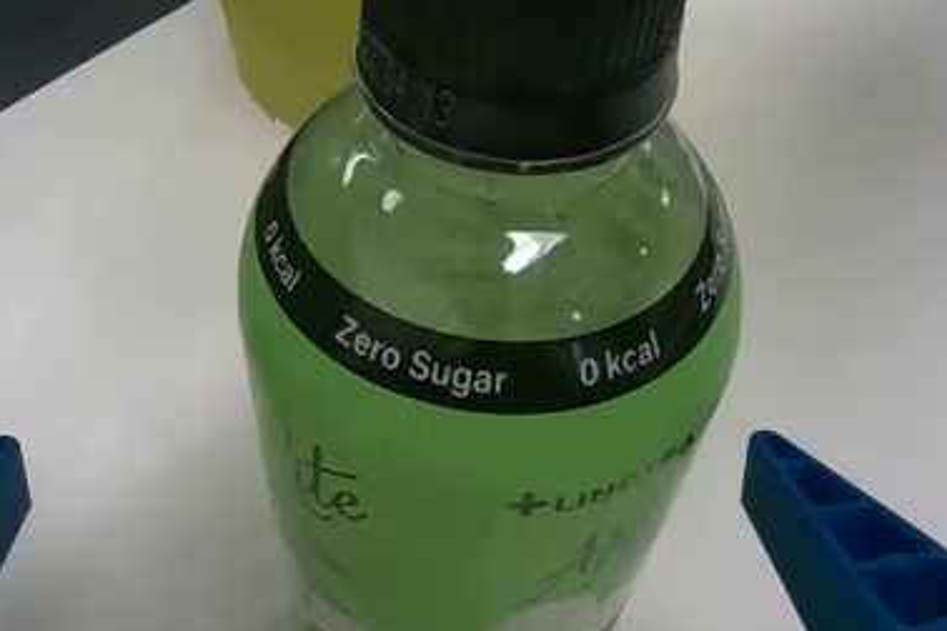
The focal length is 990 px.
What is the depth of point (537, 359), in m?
0.098
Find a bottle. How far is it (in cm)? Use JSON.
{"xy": [482, 336], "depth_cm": 9.8}
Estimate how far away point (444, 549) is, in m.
0.114
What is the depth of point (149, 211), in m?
0.339
